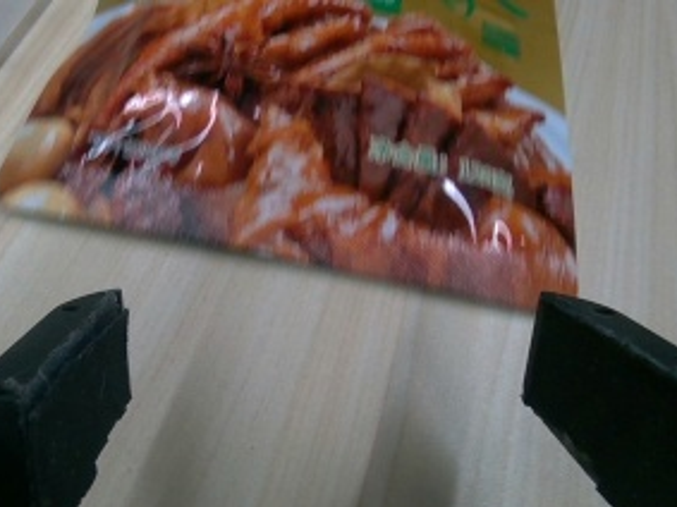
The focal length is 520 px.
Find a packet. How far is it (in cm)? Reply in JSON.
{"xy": [305, 132], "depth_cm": 16.0}
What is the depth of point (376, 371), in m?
0.130
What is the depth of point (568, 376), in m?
0.084
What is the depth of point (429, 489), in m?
0.118
